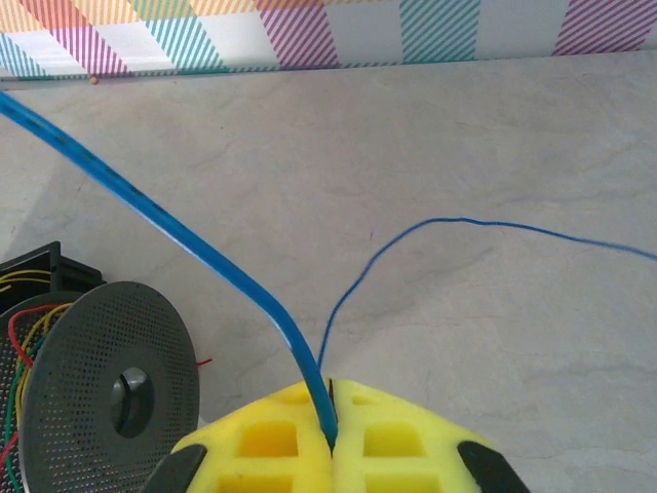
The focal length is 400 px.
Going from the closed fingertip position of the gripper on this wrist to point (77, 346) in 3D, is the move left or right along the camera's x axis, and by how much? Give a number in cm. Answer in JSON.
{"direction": "left", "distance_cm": 17.4}

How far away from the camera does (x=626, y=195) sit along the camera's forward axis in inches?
15.40

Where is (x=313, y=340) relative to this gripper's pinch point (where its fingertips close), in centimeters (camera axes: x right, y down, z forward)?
(-1.2, 6.0, 32.2)

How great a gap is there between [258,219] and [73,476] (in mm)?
299

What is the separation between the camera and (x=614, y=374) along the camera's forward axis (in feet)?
1.121

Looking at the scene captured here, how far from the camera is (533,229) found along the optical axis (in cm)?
40.1

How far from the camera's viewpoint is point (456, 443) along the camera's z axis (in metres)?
0.063

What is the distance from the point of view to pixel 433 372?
0.377 meters

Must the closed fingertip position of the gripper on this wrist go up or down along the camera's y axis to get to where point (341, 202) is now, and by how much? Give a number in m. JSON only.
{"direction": "up", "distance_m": 0.087}

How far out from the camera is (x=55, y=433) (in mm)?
256

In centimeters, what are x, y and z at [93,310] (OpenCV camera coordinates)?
(-17.2, 4.7, 29.9)

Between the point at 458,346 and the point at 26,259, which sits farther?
the point at 26,259

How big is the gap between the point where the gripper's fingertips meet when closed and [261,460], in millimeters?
35

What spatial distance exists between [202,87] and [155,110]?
0.258 ft

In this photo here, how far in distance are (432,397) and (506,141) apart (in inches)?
11.19

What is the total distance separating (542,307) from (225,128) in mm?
438

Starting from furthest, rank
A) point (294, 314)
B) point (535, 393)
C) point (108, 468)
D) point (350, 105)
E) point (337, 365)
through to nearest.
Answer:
1. point (350, 105)
2. point (294, 314)
3. point (337, 365)
4. point (535, 393)
5. point (108, 468)

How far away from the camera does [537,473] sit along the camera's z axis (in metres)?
0.330

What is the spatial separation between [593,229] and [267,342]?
0.344 meters

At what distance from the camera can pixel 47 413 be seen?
25.2cm

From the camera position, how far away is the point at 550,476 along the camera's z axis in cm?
32.7

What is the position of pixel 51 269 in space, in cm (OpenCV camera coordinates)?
(-29.2, 2.3, 42.9)

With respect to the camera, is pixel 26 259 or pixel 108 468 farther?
pixel 26 259

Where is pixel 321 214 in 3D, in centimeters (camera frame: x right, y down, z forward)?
(-0.2, -3.9, 46.5)

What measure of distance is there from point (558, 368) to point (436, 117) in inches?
11.65

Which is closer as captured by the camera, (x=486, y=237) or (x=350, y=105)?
(x=486, y=237)

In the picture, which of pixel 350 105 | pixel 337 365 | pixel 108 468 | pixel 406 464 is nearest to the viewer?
pixel 406 464
